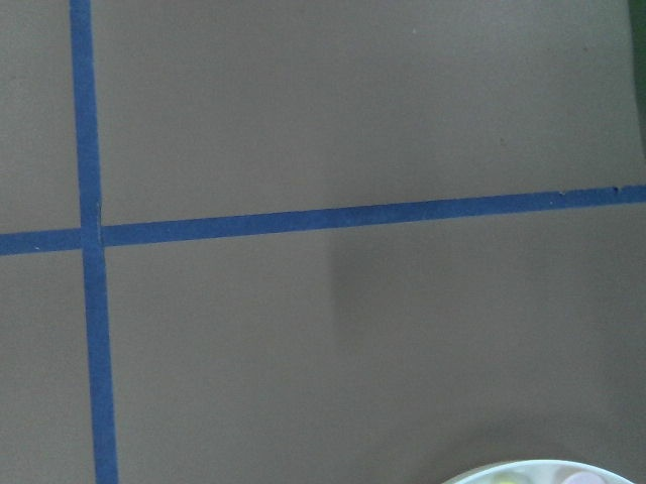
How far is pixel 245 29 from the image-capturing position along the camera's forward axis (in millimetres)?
236

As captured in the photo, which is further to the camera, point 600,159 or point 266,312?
point 600,159

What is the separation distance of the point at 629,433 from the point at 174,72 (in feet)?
0.977

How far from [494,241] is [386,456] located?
0.397 ft

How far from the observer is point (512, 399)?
23.8 cm

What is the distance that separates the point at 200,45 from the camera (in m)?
0.233

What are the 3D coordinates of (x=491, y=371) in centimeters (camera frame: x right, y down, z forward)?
(8.5, 6.5, 23.8)

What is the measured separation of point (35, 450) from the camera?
0.214 m

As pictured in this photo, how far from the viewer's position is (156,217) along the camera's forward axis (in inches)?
8.88

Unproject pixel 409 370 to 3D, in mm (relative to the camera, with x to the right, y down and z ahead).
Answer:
(43, 63, 234)

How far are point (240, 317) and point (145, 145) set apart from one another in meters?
0.095

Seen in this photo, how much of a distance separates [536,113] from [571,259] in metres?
0.080

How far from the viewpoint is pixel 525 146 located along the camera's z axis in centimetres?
24.7

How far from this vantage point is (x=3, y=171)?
219mm

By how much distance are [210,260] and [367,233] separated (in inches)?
3.10

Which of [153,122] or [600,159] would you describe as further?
[600,159]

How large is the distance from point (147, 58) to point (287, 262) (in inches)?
4.77

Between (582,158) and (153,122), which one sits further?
(582,158)

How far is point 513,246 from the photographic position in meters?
0.243

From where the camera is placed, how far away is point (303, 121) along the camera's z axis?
23.6cm

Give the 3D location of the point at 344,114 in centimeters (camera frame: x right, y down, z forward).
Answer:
(1.1, -6.6, 23.8)
